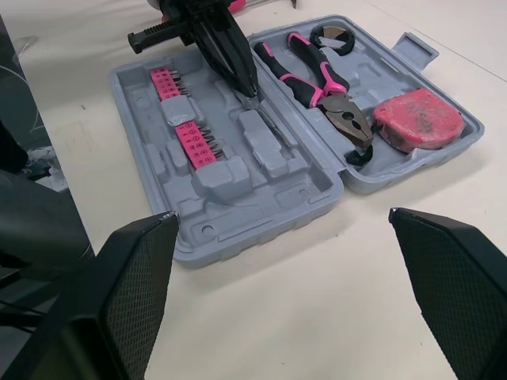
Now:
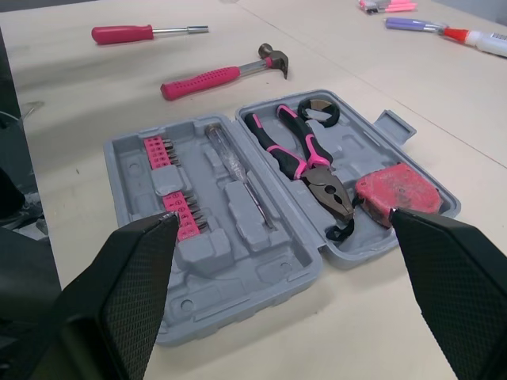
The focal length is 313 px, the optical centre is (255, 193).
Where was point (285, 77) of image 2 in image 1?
[294, 6]
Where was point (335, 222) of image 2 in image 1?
[354, 148]
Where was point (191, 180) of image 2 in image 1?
[203, 110]
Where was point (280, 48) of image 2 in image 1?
out of view
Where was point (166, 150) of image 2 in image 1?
[174, 81]
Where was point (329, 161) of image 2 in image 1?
[346, 88]
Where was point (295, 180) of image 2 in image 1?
[311, 108]
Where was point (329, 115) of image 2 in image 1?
[344, 43]
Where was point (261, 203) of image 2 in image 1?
[277, 131]
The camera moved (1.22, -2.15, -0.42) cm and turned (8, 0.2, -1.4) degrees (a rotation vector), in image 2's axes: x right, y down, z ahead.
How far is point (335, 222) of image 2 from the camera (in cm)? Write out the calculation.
In image 1: (354, 148)
Lens distortion: small
Corrected for the turn = (354, 148) rotated by (-8, -0.2, 1.4) degrees = (352, 194)
Shift in y = 194 - 222 = -28 px
Pixels from centre = 194 - 193 = 1 px
Depth = (focal length · move down - pixels from centre · move ahead) / shift = (313 · (-2.15) - 1 · (-0.42)) / (-28) = (-672.95 - (-0.42)) / (-28) = -672.53 / (-28) = 24.0 cm
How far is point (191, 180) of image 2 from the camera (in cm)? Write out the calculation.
In image 1: (203, 110)
Lens distortion: small
Corrected for the turn = (203, 110) rotated by (-8, -0.2, 1.4) degrees = (205, 154)
Shift in y = 154 - 180 = -26 px
Pixels from centre = 154 - 193 = -39 px
Depth = (focal length · move down - pixels from centre · move ahead) / shift = (313 · (-2.15) - (-39) · (-0.42)) / (-26) = (-672.95 - 16.38) / (-26) = -689.33 / (-26) = 26.5 cm
